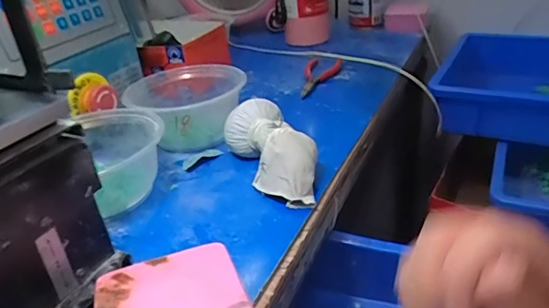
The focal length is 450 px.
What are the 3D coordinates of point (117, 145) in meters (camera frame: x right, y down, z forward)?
(-0.162, -0.009, 0.466)

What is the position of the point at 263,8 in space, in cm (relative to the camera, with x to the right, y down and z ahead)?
(-1.9, -25.9, 80.4)

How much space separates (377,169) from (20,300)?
0.680m

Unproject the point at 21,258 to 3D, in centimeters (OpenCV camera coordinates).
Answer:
(-15.0, 6.2, 26.7)

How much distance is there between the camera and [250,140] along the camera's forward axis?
444 mm

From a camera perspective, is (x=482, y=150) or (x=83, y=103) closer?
(x=83, y=103)

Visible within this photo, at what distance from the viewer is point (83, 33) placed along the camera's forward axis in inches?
18.54

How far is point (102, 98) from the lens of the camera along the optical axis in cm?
47.3

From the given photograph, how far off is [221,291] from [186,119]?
22.6cm

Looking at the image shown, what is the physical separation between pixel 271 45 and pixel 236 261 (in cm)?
51.6

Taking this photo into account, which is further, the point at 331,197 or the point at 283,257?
the point at 331,197

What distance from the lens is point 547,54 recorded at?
2.395ft

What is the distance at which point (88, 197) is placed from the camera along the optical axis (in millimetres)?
302

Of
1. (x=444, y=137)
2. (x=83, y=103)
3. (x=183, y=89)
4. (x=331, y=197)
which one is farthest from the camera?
(x=444, y=137)

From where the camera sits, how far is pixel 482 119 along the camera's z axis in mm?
612

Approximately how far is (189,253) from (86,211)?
7.6 cm

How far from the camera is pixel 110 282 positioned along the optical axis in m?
0.291

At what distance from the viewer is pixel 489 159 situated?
2.450 feet

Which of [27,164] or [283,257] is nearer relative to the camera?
[27,164]

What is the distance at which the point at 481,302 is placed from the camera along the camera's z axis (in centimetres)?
16.5

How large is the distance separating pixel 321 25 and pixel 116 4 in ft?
1.181

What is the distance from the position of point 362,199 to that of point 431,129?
0.304 metres

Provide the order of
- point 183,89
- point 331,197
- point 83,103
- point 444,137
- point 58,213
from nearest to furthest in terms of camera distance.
point 58,213
point 331,197
point 83,103
point 183,89
point 444,137
